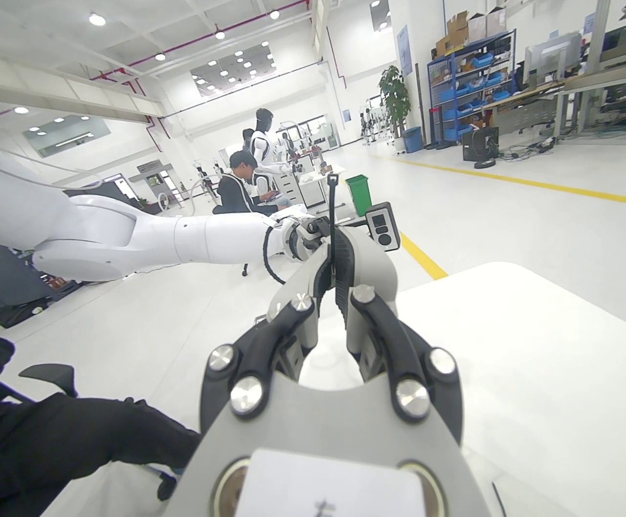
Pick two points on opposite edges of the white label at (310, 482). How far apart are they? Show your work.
Physical size ≈ 3.4 cm
Edges: (244, 482), (419, 482)
Size in pixels = 419 − 244 = 175 px
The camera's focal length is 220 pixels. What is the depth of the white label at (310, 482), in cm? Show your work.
Depth = focal length × physical size ÷ size in pixels = 220 × 3.4 ÷ 175 = 4.3 cm
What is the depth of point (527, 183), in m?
2.242
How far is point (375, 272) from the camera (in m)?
0.099
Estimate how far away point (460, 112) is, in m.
3.878
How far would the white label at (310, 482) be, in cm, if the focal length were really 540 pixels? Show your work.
Depth = focal length × physical size ÷ size in pixels = 540 × 3.4 ÷ 175 = 10.5 cm
